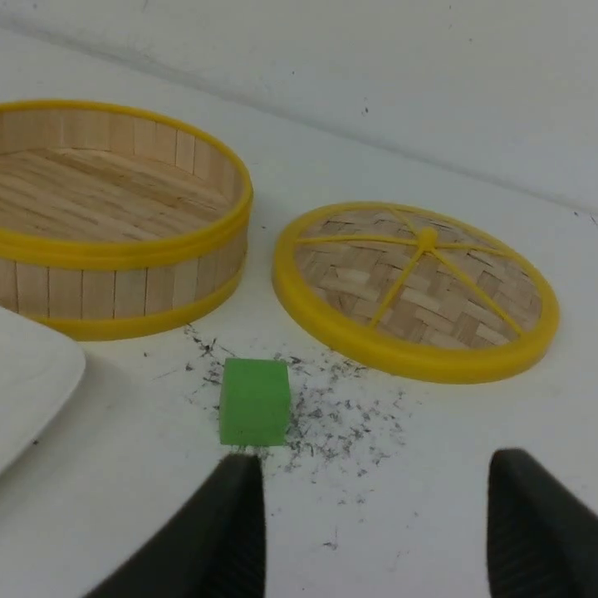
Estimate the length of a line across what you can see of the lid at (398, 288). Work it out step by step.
True size ~ 21.1 cm
Opposite edges: (274, 253), (554, 333)
Size in pixels = sqrt((554 - 274)**2 + (333 - 253)**2) = 291 px
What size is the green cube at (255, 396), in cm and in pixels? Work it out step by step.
True size ~ 4.7 cm
Opposite edges: (253, 445), (257, 360)
Size in pixels = sqrt((257 - 253)**2 + (445 - 360)**2) = 85 px
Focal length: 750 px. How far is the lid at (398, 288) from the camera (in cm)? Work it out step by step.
Depth = focal length * true size / size in pixels = 750 * 21.1 / 291 = 54.4 cm
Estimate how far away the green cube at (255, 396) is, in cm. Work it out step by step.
Depth = focal length * true size / size in pixels = 750 * 4.7 / 85 = 41.5 cm
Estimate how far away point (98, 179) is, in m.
0.564
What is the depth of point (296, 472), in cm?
40.4
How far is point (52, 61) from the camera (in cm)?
83.4
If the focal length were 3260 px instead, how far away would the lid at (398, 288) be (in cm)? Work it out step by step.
Depth = focal length * true size / size in pixels = 3260 * 21.1 / 291 = 236.4 cm
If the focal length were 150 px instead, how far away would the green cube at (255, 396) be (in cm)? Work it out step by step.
Depth = focal length * true size / size in pixels = 150 * 4.7 / 85 = 8.3 cm
